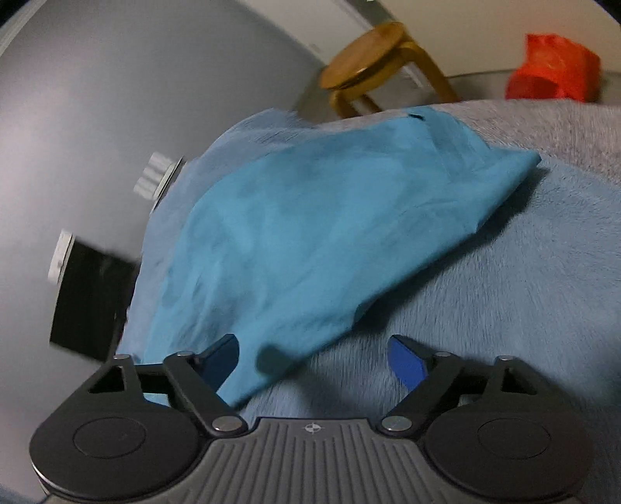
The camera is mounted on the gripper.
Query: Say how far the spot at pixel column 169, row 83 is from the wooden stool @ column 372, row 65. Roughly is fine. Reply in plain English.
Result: ~166 cm
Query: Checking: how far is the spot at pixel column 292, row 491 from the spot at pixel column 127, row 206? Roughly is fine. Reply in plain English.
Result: Around 208 cm, point to point.
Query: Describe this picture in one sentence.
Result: A black gripper with blue-tipped fingers is in front of a light blue cloth lying on a grey-blue covered surface, with a wooden stool and a bright orange-red item in the background.
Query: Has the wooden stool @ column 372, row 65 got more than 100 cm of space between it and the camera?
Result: no
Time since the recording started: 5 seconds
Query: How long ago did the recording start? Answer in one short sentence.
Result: The recording started 5 seconds ago.
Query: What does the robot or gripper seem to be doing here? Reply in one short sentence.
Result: It seems to be handling or folding a piece of blue cloth.
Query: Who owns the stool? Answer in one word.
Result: Unknown
